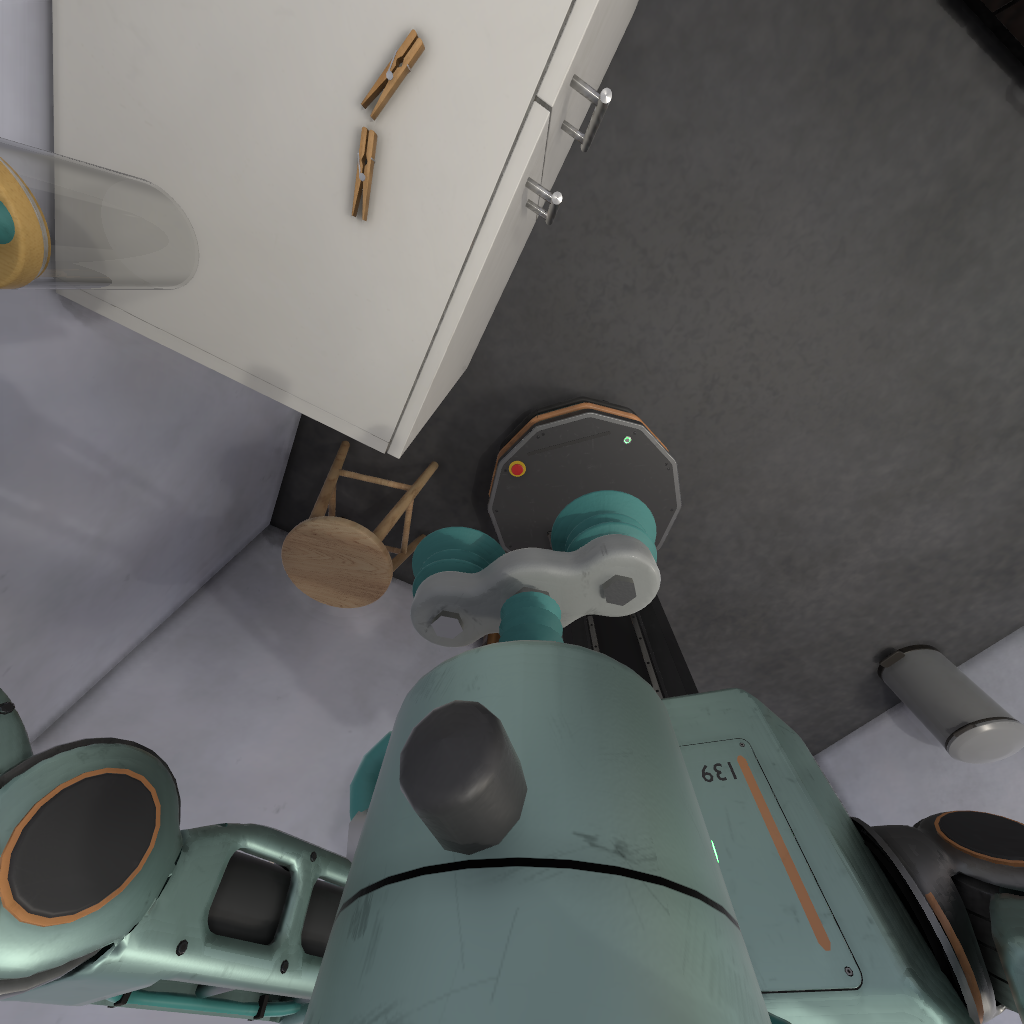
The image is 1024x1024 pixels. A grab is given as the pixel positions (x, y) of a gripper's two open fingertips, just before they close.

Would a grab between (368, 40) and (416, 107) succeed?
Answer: Yes

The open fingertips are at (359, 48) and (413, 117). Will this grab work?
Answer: Yes

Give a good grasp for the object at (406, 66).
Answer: [[375, 53], [408, 98]]

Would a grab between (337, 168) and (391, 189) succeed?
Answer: Yes

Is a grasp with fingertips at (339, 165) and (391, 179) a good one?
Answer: Yes

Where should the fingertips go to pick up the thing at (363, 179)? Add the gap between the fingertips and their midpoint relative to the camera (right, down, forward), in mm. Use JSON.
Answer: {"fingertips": [[345, 168], [383, 183]], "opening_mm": 37, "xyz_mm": [-146, -334, 403]}

